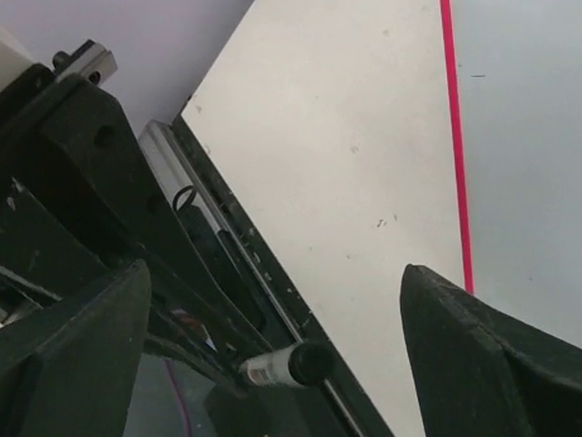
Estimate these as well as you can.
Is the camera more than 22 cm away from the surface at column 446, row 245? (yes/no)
Yes
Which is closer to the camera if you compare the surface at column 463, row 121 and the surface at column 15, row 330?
The surface at column 15, row 330
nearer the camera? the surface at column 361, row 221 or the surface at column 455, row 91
The surface at column 455, row 91
